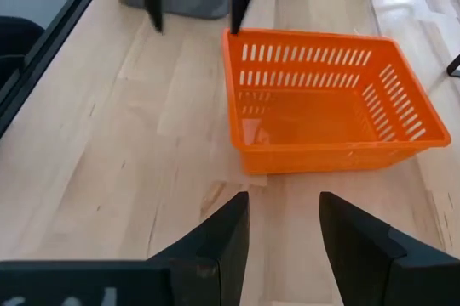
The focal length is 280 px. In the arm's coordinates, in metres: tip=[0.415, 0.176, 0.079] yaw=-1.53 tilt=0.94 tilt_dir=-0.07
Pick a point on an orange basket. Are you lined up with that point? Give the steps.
Orange basket: pixel (330, 110)
Spot straight below the gripper: (257, 255)
Error right in the picture ≈ 0.071 m
Error up in the picture ≈ 0.136 m
Picture right, in the arm's axes = (cos(yaw), sin(yaw)) = (cos(-1.53), sin(-1.53)) = (0.041, -0.999)
Picture up, in the arm's axes = (-sin(yaw), cos(yaw)) = (0.999, 0.041)
Move = error right × picture right + error up × picture up = 0.071 × (0.041, -0.999) + 0.136 × (0.999, 0.041) = (0.139, -0.065) m
Target = tip + move = (0.415, 0.176) + (0.139, -0.065) = (0.554, 0.111) m
Length of the move = √(0.139² + (-0.065)²) = 0.153 m
Lined up (within 0.02 m)? 0.153 ≥ 0.02, so no
